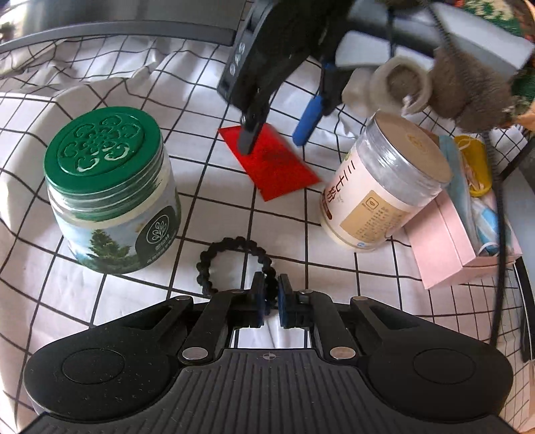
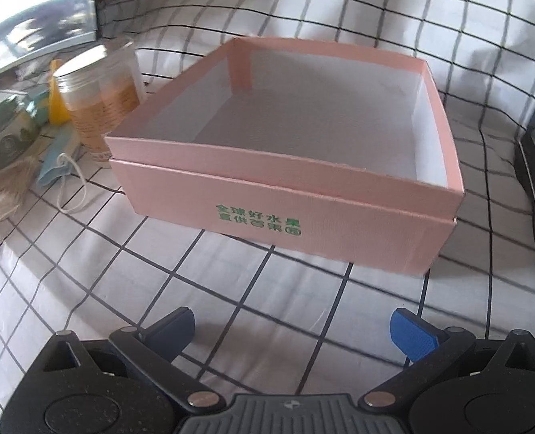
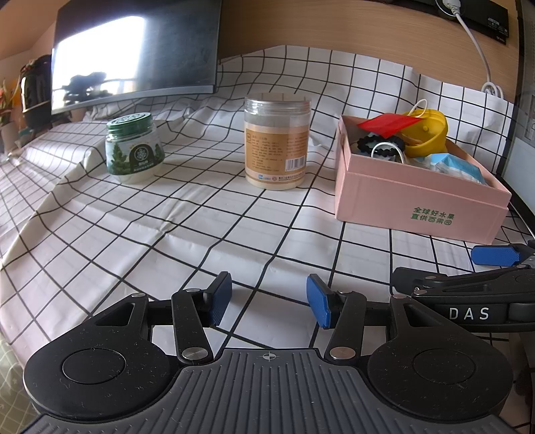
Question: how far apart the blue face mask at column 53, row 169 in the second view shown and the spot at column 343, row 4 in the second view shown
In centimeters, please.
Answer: 33 centimetres

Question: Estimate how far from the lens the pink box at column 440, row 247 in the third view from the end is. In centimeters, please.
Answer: 19 centimetres

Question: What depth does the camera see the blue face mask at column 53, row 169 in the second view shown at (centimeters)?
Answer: 22 centimetres

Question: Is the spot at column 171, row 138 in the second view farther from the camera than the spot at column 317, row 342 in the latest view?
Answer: yes

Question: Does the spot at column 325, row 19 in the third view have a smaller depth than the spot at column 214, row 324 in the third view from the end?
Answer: no

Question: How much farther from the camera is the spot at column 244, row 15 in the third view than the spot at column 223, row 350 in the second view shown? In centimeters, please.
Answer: 28 centimetres

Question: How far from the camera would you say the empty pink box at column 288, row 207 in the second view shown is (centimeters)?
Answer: 13 centimetres

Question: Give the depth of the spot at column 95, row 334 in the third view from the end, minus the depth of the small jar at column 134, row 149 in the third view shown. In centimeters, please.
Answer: -20 centimetres

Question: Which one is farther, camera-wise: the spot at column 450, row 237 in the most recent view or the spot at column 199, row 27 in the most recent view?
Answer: the spot at column 199, row 27 in the most recent view

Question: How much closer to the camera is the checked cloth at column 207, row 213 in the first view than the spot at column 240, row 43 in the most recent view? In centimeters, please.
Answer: 26 centimetres

